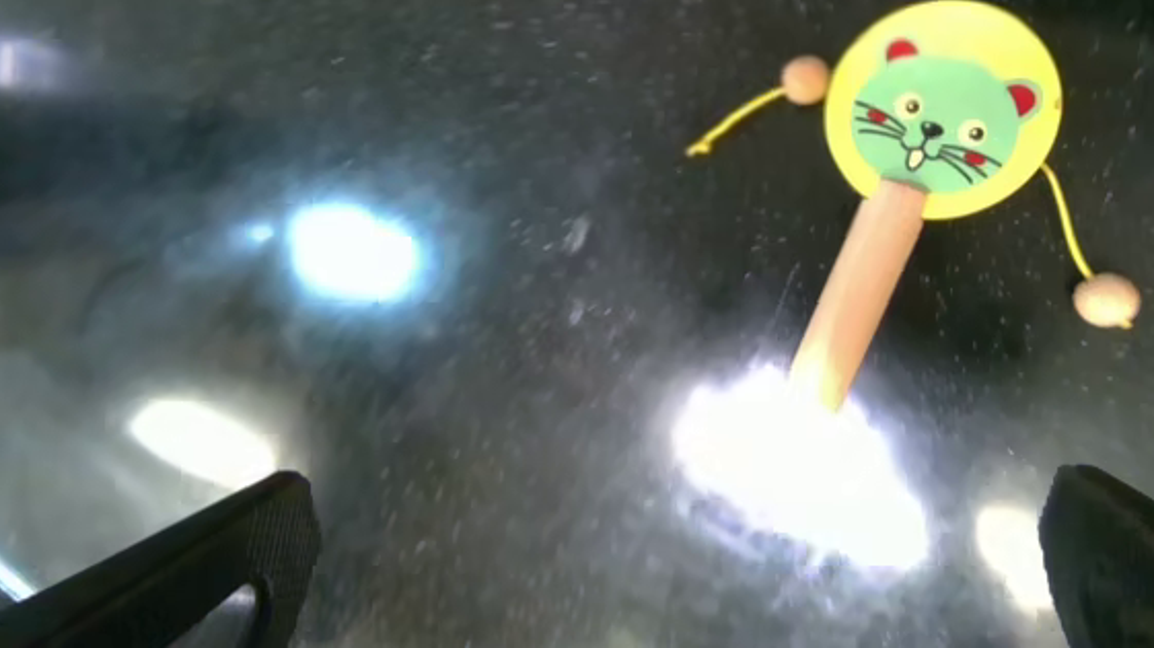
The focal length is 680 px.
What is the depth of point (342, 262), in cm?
23.2
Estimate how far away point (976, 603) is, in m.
0.17
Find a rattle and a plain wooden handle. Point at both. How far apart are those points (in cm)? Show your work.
Rattle: at (941, 93), depth ≈ 15.2 cm
Plain wooden handle: at (869, 266), depth ≈ 15.8 cm
Difference across the image ≈ 4.2 cm
Depth difference = 15.8 − 15.2 = 0.6 cm
Straight-line distance = √(difference across the image² + depth difference²) = √(4.2² + 0.6²) = 4.2 cm
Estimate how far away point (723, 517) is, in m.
0.19
